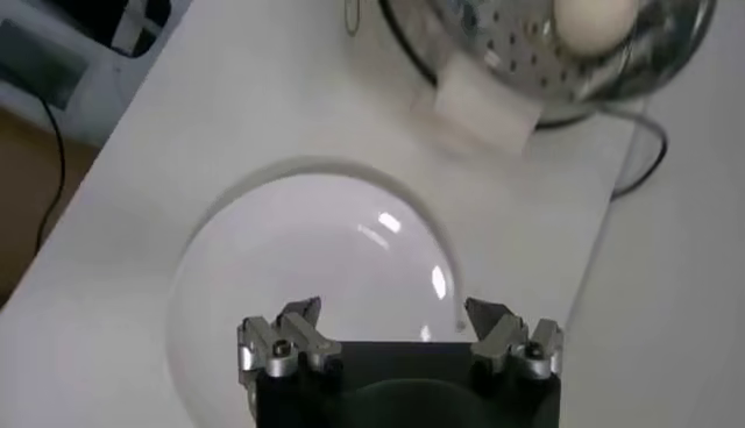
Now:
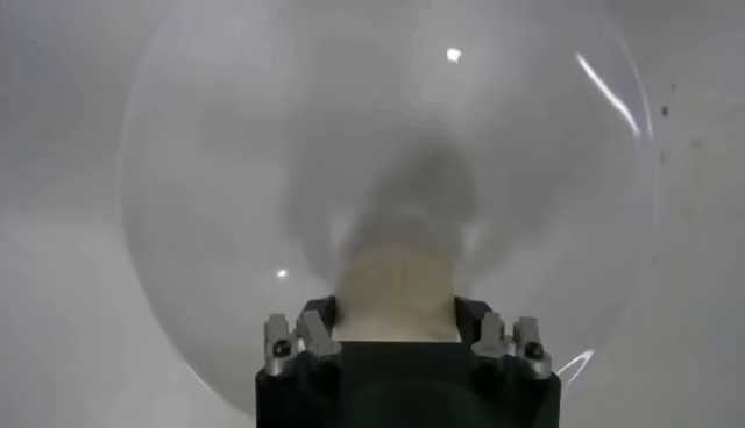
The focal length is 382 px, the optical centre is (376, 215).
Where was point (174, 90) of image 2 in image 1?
[212, 239]
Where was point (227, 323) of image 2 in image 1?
[201, 377]
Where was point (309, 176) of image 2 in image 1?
[273, 300]
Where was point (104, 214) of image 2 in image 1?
[145, 297]
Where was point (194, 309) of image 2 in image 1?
[183, 365]
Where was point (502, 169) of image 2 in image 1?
[379, 317]
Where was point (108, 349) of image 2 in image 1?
[119, 380]
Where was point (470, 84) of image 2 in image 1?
[373, 269]
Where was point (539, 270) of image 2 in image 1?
hidden
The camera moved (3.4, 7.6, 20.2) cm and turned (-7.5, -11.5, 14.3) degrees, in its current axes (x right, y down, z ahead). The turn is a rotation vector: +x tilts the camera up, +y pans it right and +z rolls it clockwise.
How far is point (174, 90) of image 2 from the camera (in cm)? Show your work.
Match in image 1: (212, 239)
Lens distortion: small
With the camera's turn undone = (212, 239) rotated by (7.5, 11.5, -14.3) degrees = (301, 217)
Parallax in x = 301 - 174 = 127 px
Pixels from centre = 301 - 376 = -75 px
Depth = (focal length * move right - pixels from centre * move ahead) / parallax = (382 * 3.4 - (-75) * 20.2) / 127 = (1298.8 - (-1515)) / 127 = 2813.8 / 127 = 22.2 cm
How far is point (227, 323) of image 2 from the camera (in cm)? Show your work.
Match in image 1: (201, 377)
Lens distortion: small
With the camera's turn undone = (201, 377) rotated by (7.5, 11.5, -14.3) degrees = (326, 339)
Parallax in x = 326 - 227 = 99 px
Pixels from centre = 326 - 376 = -50 px
Depth = (focal length * move right - pixels from centre * move ahead) / parallax = (382 * 3.4 - (-50) * 20.2) / 99 = (1298.8 - (-1010)) / 99 = 2308.8 / 99 = 23.3 cm
